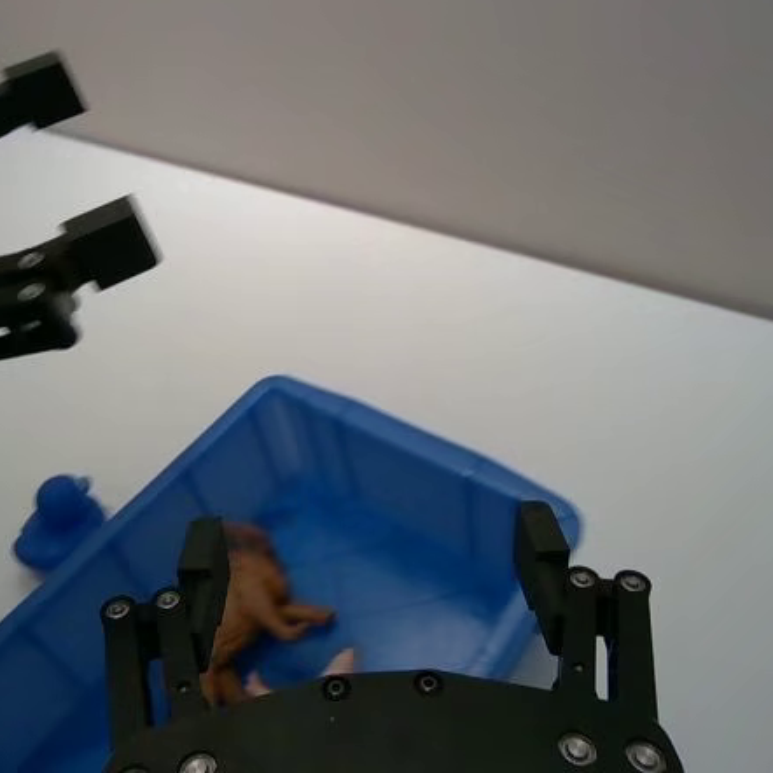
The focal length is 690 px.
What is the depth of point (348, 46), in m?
0.532
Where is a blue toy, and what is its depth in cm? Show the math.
Position in the image: (67, 515)
Edges: (15, 556), (90, 487)
Size in the image = √((90 − 15)² + (556 − 487)²) = 102 px
Physical size ≈ 5.4 cm
Depth = focal length × physical size / size in the image = 690 × 5.4 / 102 = 36.5 cm
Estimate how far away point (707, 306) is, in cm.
46.1
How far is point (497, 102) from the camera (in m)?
0.484
